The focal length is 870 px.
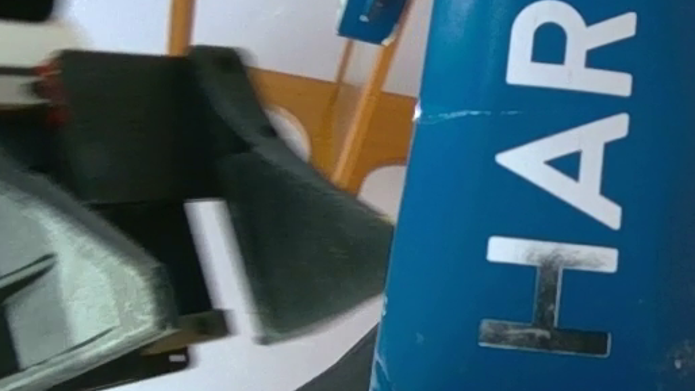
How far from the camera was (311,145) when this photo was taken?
0.777m

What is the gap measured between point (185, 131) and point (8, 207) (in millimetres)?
84

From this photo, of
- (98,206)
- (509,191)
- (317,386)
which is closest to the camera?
(509,191)

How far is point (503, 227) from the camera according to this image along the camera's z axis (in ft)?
0.275

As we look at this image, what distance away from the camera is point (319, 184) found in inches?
10.31

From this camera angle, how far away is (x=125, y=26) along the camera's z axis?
85.9 cm

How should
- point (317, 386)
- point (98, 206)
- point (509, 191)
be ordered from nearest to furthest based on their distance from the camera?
1. point (509, 191)
2. point (317, 386)
3. point (98, 206)

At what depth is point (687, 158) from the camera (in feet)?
0.270

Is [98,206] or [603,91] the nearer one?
[603,91]

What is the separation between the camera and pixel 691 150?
83 millimetres

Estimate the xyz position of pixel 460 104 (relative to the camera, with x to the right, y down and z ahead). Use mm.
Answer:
(12, -9, 88)

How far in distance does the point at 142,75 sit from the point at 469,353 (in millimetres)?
235

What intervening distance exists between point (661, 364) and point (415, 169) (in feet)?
0.101

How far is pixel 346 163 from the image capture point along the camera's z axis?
68.7 centimetres

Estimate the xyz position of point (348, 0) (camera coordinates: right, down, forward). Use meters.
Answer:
(0.003, -0.112, 0.518)

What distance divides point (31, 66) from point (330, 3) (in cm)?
65.1

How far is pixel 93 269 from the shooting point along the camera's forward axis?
0.652 ft

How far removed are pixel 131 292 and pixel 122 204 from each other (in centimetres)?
9.2

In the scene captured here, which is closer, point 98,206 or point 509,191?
point 509,191

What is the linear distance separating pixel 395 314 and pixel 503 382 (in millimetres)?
12

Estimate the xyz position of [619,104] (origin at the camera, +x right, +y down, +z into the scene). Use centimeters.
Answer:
(2.7, -0.9, 8.5)

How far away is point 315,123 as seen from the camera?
79.0 centimetres
